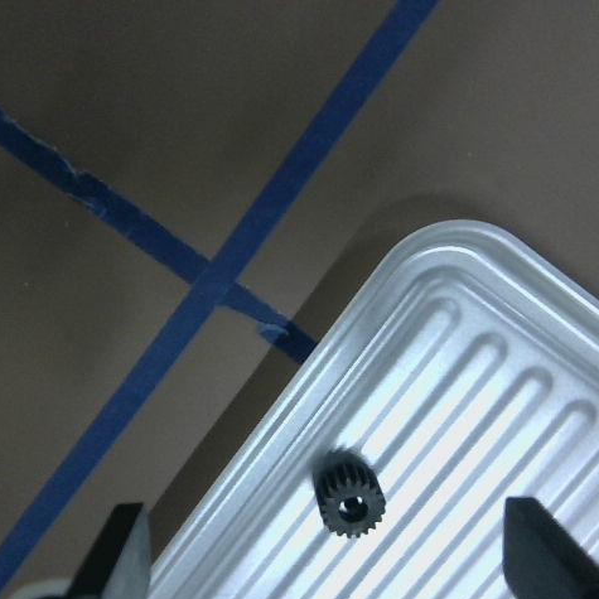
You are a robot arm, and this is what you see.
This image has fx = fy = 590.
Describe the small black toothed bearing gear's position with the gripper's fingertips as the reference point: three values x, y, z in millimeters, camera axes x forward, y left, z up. (22, -10, -3)
